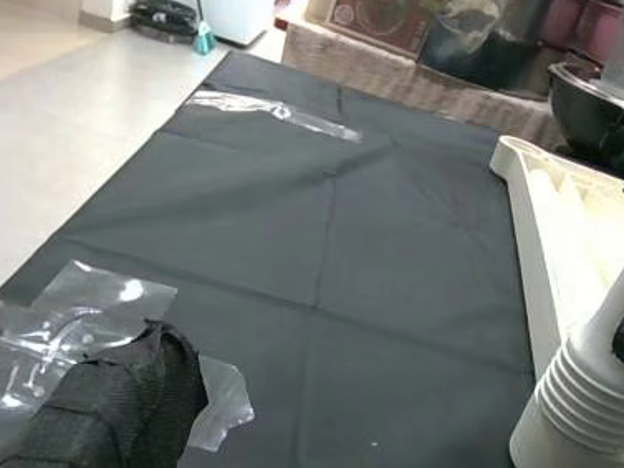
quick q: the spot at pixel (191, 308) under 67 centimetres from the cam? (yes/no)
yes
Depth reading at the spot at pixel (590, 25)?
121.6 centimetres
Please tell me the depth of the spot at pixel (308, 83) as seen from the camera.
80.1 centimetres
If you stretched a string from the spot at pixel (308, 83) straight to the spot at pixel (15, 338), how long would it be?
57.3 centimetres
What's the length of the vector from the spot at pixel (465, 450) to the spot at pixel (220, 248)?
18.3 centimetres
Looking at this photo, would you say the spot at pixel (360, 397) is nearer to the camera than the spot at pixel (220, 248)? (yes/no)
yes
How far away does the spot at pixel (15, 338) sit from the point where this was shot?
28.5 centimetres
